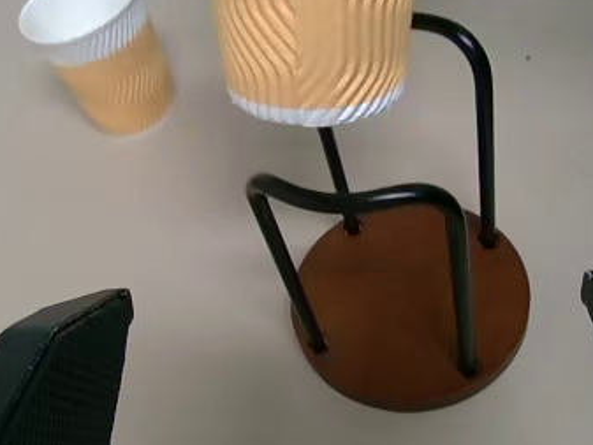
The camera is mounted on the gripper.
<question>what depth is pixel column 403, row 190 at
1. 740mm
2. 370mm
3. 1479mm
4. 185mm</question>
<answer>4. 185mm</answer>
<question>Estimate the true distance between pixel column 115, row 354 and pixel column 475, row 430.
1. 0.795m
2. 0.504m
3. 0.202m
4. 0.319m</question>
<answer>3. 0.202m</answer>
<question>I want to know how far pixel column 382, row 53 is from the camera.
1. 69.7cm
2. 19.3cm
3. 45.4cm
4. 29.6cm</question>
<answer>2. 19.3cm</answer>
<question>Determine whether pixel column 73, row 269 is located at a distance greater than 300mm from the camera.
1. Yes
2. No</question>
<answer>1. Yes</answer>
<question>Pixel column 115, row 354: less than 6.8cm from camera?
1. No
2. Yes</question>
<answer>1. No</answer>
